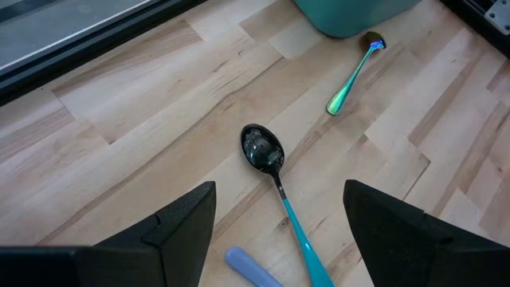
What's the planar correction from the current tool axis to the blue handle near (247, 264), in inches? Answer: left: 0.8 in / down: 5.2 in
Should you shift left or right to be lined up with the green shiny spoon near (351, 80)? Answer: right
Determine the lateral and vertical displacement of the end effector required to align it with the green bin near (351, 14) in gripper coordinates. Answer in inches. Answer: right: 4.4 in / up: 4.0 in
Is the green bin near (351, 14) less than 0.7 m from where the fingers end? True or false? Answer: true
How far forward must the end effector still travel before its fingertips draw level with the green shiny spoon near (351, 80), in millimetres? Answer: 252 mm
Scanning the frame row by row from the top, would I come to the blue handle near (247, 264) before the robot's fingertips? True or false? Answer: false
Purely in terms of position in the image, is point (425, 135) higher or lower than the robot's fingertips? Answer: higher
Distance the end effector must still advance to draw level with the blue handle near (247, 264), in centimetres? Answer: 9.4 cm
